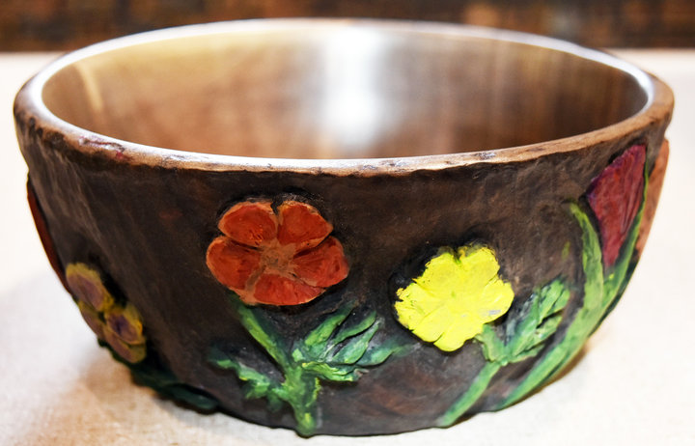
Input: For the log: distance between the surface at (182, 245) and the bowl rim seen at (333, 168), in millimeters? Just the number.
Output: 63
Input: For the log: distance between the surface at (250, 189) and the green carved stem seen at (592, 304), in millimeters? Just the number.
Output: 149
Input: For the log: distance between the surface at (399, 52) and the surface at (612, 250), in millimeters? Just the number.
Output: 242
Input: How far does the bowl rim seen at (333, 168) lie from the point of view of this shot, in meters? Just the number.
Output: 0.403
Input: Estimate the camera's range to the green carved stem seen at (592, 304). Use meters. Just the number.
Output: 0.472
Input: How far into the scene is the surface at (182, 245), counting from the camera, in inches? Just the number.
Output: 16.7
